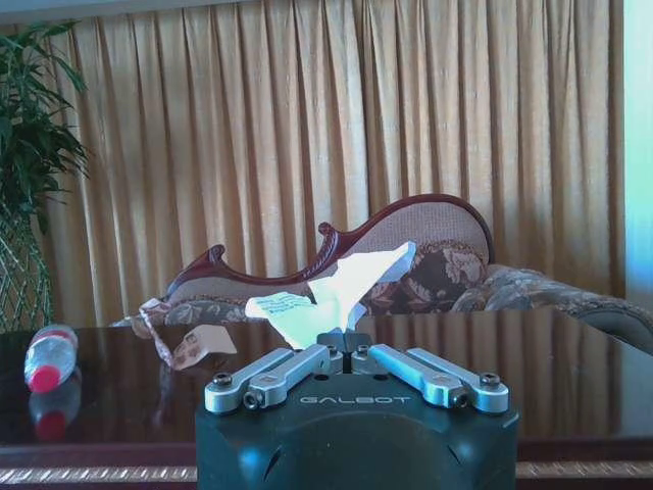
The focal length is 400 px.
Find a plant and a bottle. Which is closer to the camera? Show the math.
Plant: at (39, 148), depth ≈ 193.6 cm
Bottle: at (51, 356), depth ≈ 54.2 cm
Comparison: 54.2 < 193.6
Closer to the camera: bottle
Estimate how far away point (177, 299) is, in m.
1.99
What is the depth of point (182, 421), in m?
0.45
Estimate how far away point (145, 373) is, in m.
0.59
